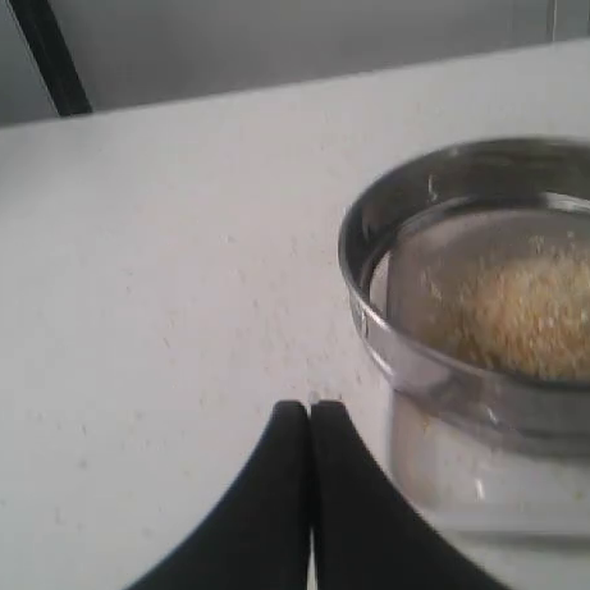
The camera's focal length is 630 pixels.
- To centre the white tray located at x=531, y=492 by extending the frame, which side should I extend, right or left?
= right
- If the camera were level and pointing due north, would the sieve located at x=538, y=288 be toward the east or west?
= east
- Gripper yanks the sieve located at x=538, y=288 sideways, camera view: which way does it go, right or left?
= left
